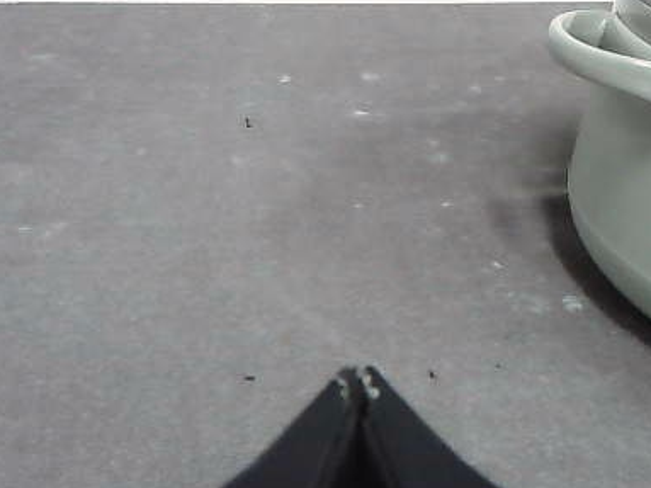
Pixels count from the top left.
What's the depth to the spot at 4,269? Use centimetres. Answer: 36.7 centimeters
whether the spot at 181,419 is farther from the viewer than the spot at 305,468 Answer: Yes
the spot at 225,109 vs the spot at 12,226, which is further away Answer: The spot at 225,109
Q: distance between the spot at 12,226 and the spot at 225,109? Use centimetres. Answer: 18.0 centimeters
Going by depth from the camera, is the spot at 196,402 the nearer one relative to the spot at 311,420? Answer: No
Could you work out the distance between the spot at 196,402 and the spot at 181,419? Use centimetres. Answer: 0.9 centimeters
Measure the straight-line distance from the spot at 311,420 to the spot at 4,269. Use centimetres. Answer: 29.7 centimeters
